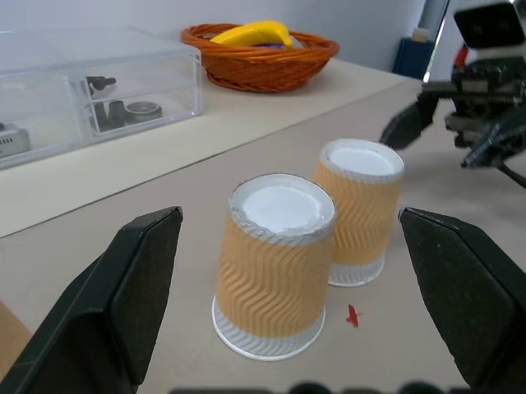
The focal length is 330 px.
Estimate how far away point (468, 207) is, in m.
0.305
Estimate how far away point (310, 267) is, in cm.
16.0
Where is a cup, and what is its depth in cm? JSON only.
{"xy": [360, 172], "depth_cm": 18.8}
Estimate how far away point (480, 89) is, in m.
0.261
